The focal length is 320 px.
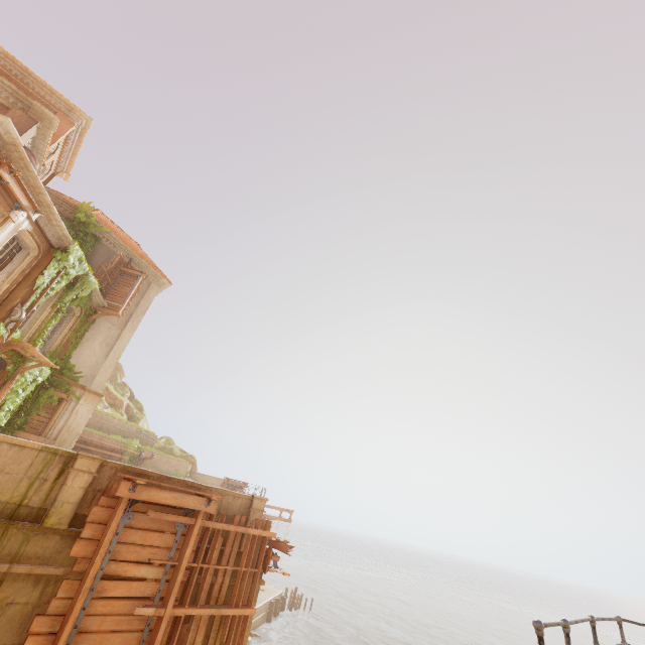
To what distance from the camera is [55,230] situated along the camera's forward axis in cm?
1347

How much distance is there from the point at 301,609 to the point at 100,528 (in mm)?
40346

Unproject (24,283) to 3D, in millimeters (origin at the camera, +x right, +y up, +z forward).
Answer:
(-11933, 1555, 12922)

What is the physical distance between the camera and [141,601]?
7605mm

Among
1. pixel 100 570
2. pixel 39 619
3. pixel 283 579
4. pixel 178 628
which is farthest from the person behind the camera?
pixel 283 579

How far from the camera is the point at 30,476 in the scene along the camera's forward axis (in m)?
6.96

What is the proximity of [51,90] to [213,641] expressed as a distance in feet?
80.5

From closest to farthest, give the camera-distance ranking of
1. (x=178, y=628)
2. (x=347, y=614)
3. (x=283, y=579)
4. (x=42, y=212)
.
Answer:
1. (x=178, y=628)
2. (x=42, y=212)
3. (x=347, y=614)
4. (x=283, y=579)

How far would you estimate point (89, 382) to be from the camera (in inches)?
719

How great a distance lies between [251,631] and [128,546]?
22.5 metres

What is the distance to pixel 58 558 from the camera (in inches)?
271

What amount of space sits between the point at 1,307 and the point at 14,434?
6.73 metres

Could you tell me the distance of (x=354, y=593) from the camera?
52.7m

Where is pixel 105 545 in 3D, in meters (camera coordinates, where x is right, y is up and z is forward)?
(-4.82, -4.95, 7.15)

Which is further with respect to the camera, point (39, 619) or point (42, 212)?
point (42, 212)

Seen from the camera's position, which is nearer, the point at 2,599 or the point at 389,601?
the point at 2,599

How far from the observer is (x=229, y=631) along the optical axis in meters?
8.79

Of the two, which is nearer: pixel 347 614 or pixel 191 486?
pixel 191 486

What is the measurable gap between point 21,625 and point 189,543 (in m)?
3.19

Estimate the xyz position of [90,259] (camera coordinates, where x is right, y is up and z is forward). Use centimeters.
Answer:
(-1346, 365, 1869)

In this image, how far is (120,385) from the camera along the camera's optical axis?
37469 millimetres

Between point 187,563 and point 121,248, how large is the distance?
18.4 meters

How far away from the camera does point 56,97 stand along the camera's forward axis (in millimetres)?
16859
